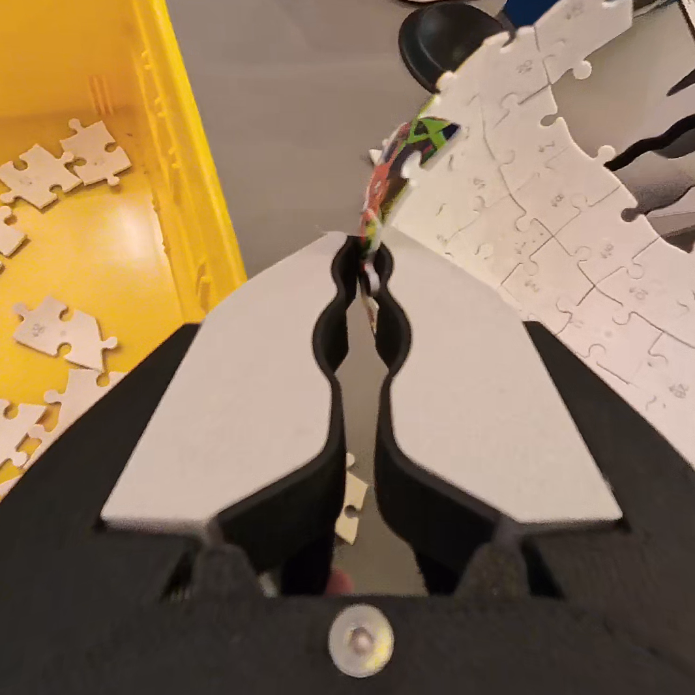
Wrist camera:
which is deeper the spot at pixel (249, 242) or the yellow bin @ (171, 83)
spot at pixel (249, 242)
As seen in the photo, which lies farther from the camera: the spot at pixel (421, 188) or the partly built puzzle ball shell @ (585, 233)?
partly built puzzle ball shell @ (585, 233)
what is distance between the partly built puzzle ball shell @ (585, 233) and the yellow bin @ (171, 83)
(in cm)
15.6
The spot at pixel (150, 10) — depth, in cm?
17.8
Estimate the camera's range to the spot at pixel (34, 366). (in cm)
23.0
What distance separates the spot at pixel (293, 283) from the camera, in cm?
10.4
